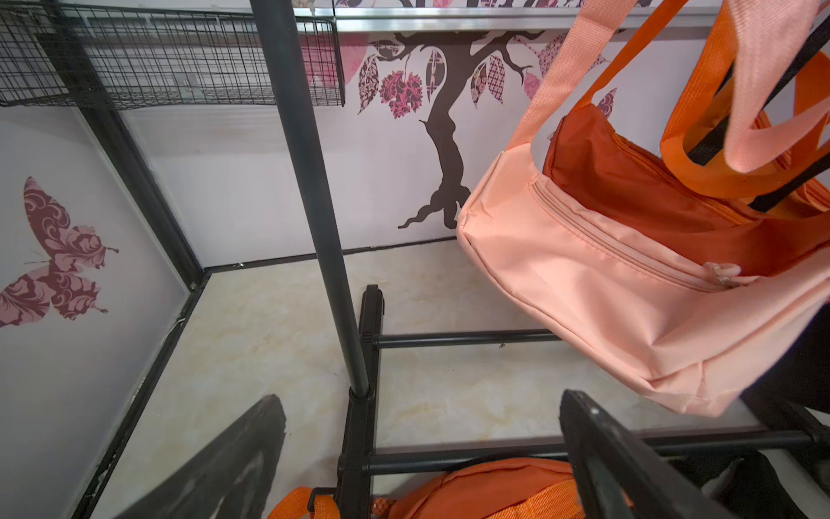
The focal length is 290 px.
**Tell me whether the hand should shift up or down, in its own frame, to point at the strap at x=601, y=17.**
up

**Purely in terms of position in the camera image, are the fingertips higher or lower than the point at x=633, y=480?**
higher

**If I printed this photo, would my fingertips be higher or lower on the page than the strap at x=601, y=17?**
lower

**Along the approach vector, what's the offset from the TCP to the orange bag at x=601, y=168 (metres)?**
0.259 m

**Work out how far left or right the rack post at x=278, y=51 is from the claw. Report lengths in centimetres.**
8.0 cm left

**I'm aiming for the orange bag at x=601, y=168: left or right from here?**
right

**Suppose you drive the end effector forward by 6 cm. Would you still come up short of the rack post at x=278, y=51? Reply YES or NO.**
YES

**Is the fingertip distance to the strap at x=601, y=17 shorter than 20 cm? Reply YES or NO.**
NO

